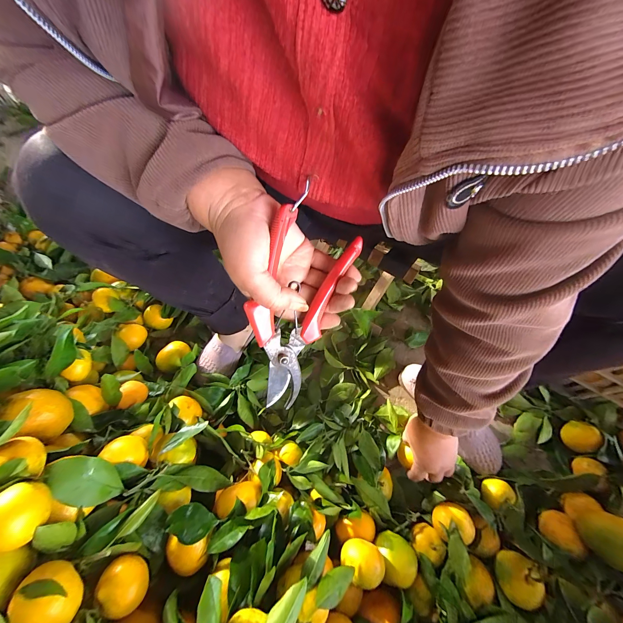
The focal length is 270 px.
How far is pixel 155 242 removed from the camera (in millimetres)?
307

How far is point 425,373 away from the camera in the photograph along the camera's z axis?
0.37 m

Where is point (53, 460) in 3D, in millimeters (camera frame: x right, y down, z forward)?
(-295, 171, 312)

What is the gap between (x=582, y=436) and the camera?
0.51m

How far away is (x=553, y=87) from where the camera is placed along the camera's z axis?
96 millimetres

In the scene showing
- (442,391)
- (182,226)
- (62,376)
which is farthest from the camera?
(62,376)

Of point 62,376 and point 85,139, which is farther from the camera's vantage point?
point 62,376

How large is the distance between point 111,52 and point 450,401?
0.42 meters

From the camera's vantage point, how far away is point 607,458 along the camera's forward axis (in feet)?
1.57

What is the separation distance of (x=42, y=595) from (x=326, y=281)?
1.190 feet

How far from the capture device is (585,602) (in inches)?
14.80

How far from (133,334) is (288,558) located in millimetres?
496

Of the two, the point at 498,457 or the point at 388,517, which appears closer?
the point at 388,517

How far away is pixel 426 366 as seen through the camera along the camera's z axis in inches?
14.90

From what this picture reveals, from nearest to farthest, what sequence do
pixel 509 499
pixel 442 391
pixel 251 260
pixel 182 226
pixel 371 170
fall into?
pixel 371 170
pixel 251 260
pixel 182 226
pixel 442 391
pixel 509 499

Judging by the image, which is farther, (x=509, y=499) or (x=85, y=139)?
(x=509, y=499)

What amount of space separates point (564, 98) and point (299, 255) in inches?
7.62

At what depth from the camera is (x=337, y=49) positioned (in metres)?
0.14

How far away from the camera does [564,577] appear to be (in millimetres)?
403

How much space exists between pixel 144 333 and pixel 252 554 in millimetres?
467

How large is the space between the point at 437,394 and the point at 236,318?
1.182ft

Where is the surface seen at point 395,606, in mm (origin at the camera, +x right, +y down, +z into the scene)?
(121, 421, 388)

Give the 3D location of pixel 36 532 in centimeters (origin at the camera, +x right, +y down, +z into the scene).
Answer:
(-25.1, 20.2, 24.8)
